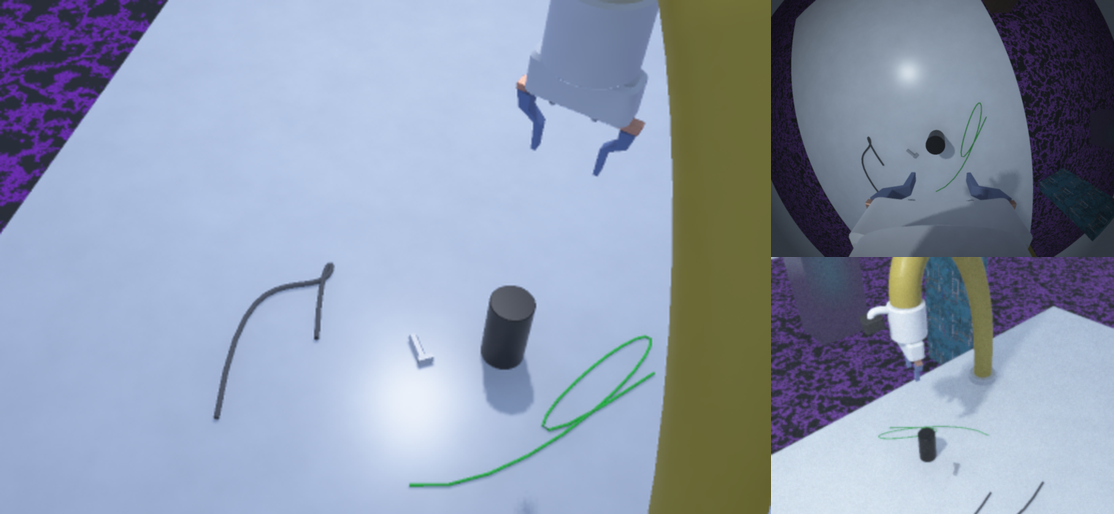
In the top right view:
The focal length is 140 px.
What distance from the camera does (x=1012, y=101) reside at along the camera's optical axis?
0.37 metres

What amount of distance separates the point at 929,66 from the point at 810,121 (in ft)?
1.63

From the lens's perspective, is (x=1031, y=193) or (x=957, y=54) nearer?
(x=957, y=54)

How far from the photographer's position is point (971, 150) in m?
0.40

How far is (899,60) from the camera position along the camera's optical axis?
35.3 centimetres

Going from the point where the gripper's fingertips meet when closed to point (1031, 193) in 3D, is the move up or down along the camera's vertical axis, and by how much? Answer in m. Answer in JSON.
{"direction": "down", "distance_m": 0.202}

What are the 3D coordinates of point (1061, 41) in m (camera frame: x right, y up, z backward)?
(1.510, 1.103, -1.077)

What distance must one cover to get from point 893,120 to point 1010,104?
1.107 ft

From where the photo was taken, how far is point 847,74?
354 millimetres

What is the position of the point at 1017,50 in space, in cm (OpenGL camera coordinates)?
(75.3, 78.0, -111.9)

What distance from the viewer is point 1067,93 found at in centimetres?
118.1

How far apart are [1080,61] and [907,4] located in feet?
7.37

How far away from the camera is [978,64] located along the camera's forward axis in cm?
35.7

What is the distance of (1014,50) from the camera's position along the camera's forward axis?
1.12 m

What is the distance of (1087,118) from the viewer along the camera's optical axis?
1231 mm

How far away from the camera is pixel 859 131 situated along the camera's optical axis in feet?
1.25

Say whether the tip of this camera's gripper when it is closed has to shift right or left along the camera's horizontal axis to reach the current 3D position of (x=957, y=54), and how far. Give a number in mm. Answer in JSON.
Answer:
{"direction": "right", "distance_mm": 44}

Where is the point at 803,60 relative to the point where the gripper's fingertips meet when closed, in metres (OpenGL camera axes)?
(-0.587, 0.337, -0.202)

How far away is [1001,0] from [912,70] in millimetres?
1268

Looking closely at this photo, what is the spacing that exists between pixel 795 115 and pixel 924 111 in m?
2.17

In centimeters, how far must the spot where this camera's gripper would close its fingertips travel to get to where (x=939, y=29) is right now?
39.5

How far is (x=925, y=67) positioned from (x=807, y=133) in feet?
1.74

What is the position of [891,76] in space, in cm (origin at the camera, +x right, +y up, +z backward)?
(-14.4, 14.5, -36.0)
